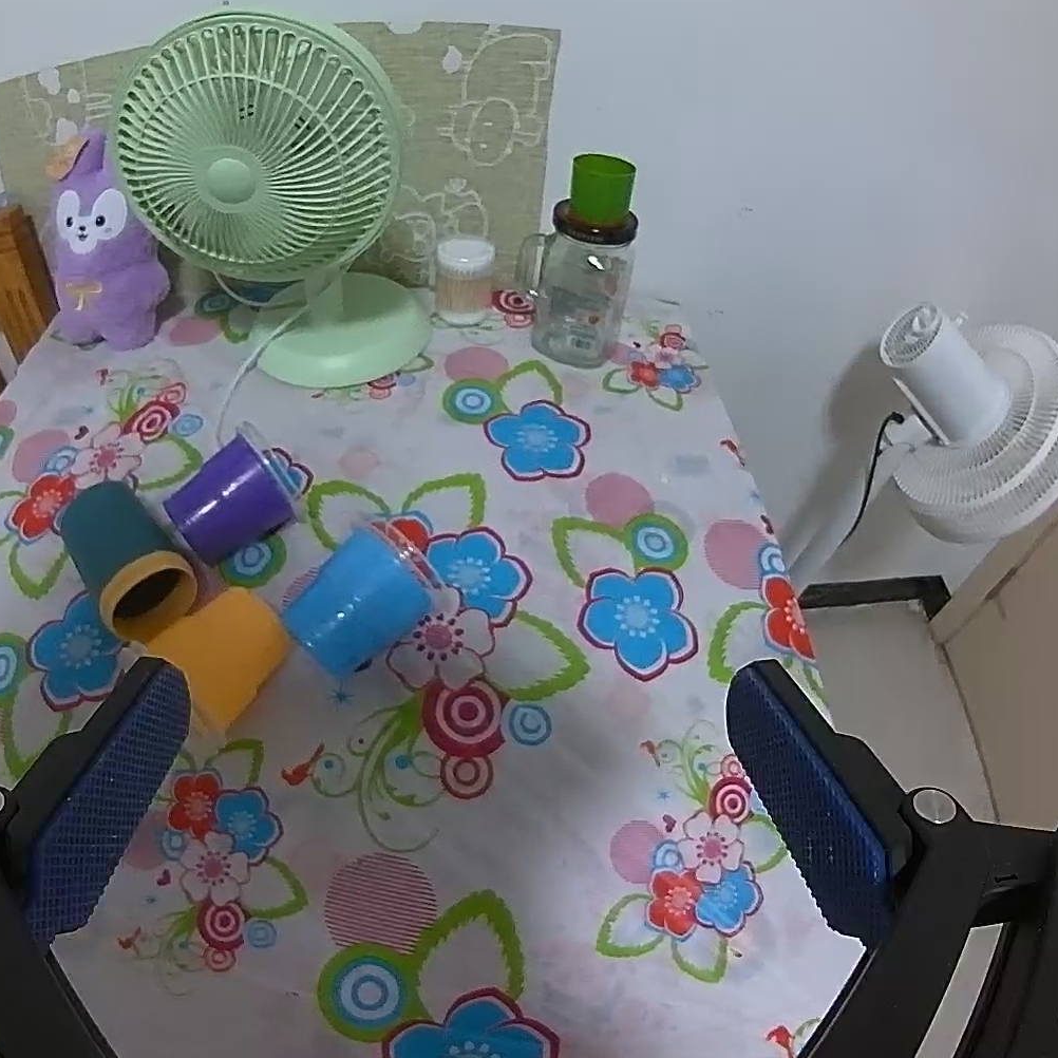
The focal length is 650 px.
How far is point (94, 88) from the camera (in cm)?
49.2
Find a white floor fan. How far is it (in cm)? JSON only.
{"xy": [992, 446], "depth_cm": 54.4}
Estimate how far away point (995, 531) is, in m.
0.537
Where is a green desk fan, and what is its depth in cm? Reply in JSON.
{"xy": [252, 135], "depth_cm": 35.7}
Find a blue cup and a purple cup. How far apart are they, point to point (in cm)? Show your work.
Blue cup: pixel (370, 593), depth ~ 35.3 cm
Purple cup: pixel (235, 497), depth ~ 40.4 cm
Offset across the image ~ 10.8 cm
Depth offset = 40.4 - 35.3 = 5.1 cm
Straight-line distance = sqrt(offset across the image**2 + depth offset**2) = sqrt(10.8**2 + 5.1**2) = 11.9 cm
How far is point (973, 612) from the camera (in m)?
1.053
